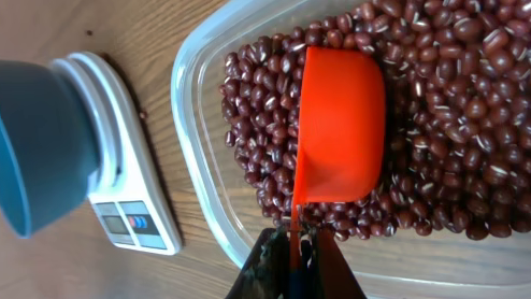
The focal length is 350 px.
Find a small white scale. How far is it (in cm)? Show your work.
Location: (125, 193)
Endpoints: (76, 53), (145, 251)
Size in pixels = sqrt((145 - 76)^2 + (251 - 53)^2) = 210 px
True size: about 21.5 cm
Distance = focal length * true size / size in pixels = 350 * 21.5 / 210 = 35.8 cm
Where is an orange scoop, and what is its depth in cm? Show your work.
Location: (343, 88)
Endpoints: (299, 142), (383, 148)
Size in pixels = sqrt((383 - 299)^2 + (148 - 142)^2) = 84 px
True size: about 3.0 cm
Distance = focal length * true size / size in pixels = 350 * 3.0 / 84 = 12.5 cm
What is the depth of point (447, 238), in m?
0.17
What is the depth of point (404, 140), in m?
0.14
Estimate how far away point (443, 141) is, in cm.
12.7
